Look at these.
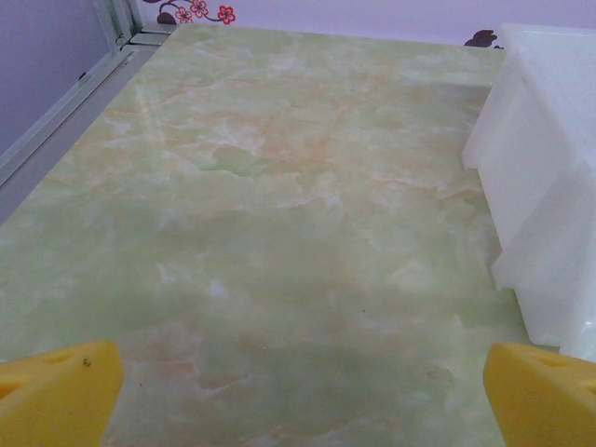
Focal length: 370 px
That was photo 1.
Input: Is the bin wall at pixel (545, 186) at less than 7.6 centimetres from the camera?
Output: No.
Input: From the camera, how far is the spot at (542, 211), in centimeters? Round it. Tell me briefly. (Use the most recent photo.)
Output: 15 centimetres, roughly.
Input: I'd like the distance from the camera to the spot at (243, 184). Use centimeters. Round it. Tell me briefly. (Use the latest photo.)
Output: Looks like 23 centimetres.
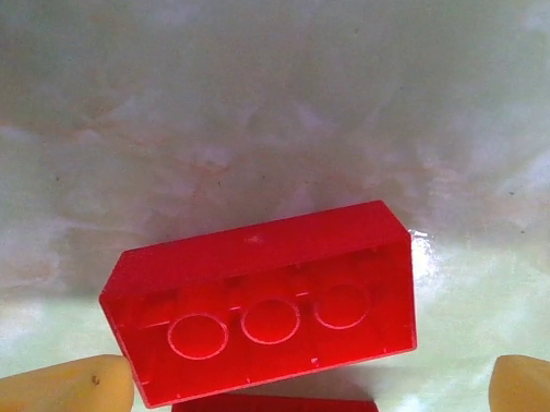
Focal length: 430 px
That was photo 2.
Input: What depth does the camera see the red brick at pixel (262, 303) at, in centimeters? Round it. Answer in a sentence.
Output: The depth is 10 centimetres.
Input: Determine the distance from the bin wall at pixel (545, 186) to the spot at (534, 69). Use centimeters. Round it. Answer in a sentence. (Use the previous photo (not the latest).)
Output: They're about 6 centimetres apart.
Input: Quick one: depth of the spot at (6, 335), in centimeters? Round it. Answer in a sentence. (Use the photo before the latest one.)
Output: Its depth is about 16 centimetres.
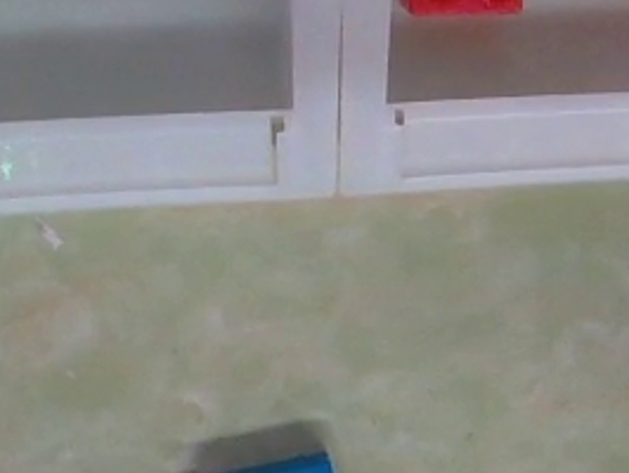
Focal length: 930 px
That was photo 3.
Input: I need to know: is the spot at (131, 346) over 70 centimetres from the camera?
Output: No.
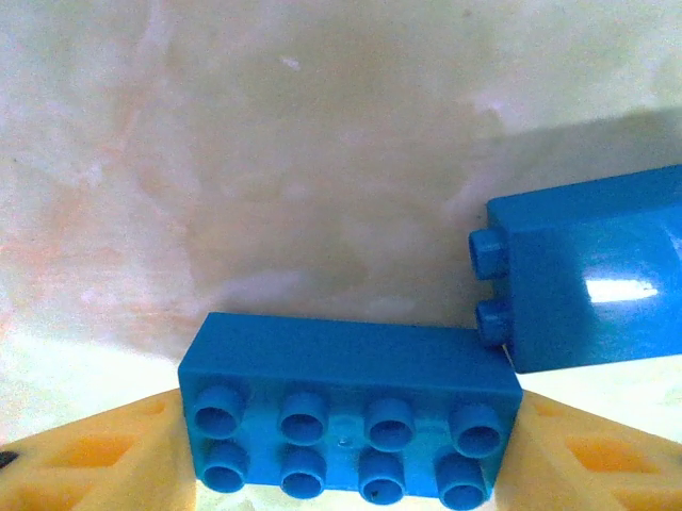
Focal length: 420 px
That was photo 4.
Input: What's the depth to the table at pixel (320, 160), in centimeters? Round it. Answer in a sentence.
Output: Its depth is about 8 centimetres.
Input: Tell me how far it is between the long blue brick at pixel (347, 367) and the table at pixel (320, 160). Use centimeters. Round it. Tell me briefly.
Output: About 4 centimetres.
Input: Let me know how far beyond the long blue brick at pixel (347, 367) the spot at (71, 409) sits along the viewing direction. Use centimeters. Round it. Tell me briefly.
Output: 3 centimetres behind.
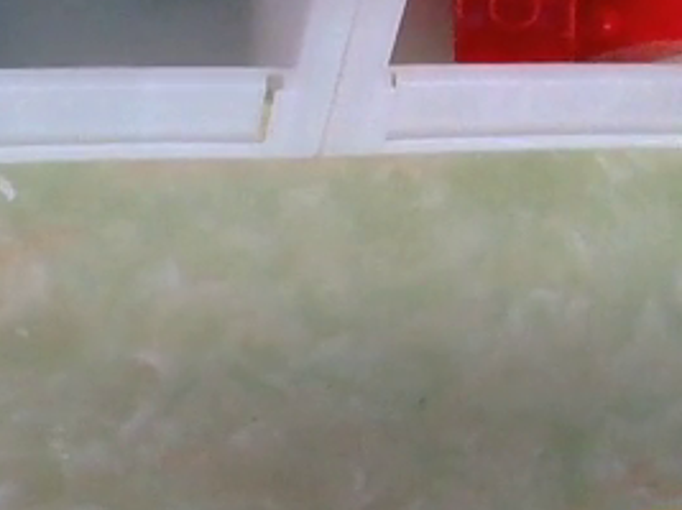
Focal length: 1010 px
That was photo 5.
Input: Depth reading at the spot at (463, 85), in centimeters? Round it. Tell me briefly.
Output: About 26 centimetres from the camera.
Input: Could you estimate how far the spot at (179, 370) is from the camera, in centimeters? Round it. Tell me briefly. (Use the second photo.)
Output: Depth: 10 centimetres.
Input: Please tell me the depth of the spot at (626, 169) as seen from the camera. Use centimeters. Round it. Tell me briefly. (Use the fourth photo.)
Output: Estimated at 8 centimetres.
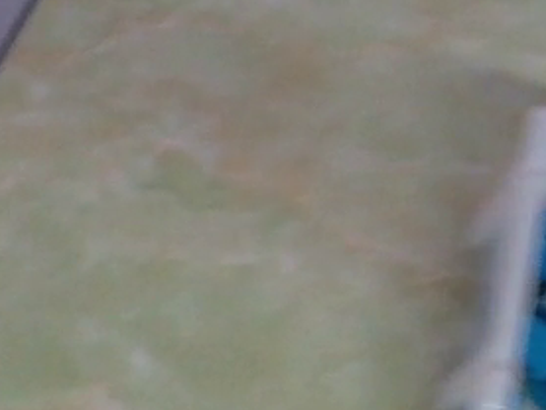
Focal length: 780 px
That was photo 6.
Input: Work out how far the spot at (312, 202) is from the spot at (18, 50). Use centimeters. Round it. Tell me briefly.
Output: Approximately 18 centimetres.
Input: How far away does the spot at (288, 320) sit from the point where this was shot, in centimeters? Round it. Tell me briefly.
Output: About 38 centimetres.
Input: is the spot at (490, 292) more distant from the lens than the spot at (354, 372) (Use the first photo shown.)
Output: Yes.
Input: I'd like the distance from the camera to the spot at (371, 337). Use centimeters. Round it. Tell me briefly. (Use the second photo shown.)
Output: Approximately 10 centimetres.
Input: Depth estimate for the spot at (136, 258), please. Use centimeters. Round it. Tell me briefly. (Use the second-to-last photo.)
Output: 28 centimetres from the camera.
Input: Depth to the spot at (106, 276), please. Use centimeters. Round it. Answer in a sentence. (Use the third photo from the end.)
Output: The camera is 9 centimetres from the spot at (106, 276).
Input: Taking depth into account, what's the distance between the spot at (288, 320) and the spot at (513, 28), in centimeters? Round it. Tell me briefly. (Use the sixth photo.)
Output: Around 23 centimetres, point to point.
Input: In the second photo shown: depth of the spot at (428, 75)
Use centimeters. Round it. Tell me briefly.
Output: Depth: 10 centimetres.
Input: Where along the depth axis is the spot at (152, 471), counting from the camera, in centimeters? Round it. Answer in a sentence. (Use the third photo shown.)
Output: It's 27 centimetres away.
